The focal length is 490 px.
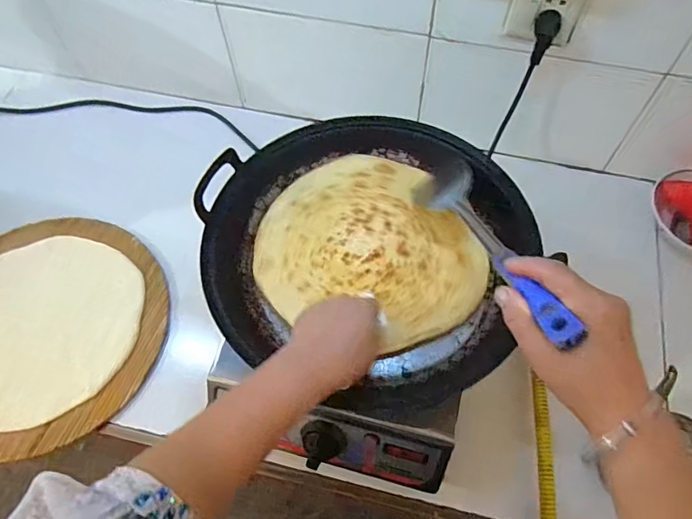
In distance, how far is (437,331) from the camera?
540 mm

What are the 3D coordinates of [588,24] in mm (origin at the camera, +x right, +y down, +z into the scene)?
(323, -312, 649)

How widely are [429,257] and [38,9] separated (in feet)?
2.842

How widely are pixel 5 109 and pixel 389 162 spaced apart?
0.821 meters

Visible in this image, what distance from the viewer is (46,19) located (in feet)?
3.073

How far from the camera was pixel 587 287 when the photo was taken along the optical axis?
0.331 m

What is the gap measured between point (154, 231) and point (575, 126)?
1047 mm

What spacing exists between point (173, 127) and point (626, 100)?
1000 mm

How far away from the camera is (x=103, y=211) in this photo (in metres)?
1.238

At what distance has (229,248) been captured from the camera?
0.584 m

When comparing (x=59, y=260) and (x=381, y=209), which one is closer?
(x=381, y=209)

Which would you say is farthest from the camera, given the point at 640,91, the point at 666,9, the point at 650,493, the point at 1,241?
the point at 1,241

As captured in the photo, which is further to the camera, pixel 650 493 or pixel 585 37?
pixel 585 37

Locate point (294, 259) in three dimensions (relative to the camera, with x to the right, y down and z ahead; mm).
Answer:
(-61, 0, 588)

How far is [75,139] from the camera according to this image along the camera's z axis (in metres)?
1.120

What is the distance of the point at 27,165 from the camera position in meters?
1.074

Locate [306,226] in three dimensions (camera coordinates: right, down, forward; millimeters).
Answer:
(-49, -40, 609)

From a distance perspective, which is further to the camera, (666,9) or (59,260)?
(59,260)

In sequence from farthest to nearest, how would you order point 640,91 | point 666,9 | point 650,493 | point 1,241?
point 1,241 > point 640,91 > point 666,9 > point 650,493

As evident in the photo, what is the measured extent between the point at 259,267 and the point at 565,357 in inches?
14.28

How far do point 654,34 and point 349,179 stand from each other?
0.440 meters

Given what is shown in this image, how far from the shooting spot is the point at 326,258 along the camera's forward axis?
587 millimetres

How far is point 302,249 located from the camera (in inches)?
23.42
